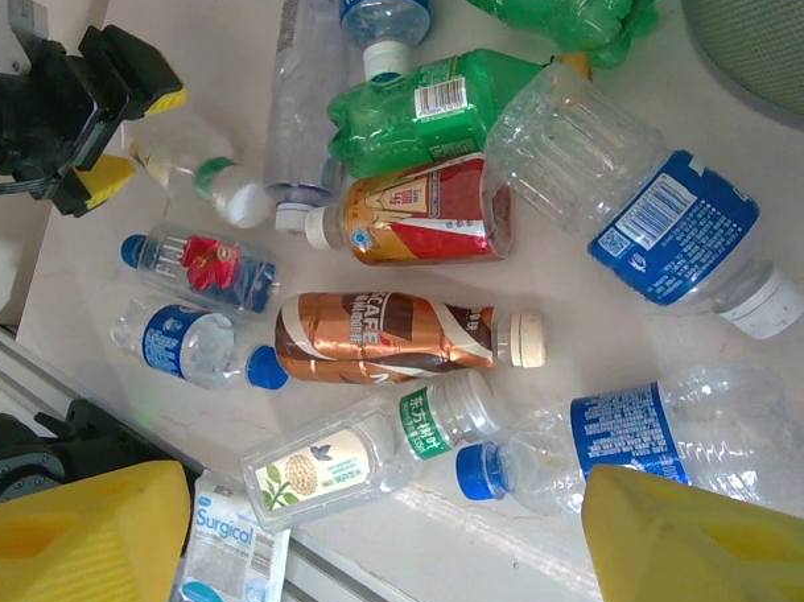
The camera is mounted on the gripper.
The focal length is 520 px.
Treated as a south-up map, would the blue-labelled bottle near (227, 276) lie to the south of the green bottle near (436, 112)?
no
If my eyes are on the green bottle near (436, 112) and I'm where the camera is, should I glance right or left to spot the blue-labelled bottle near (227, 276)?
left
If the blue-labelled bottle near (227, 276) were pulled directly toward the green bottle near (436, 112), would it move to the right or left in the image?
right
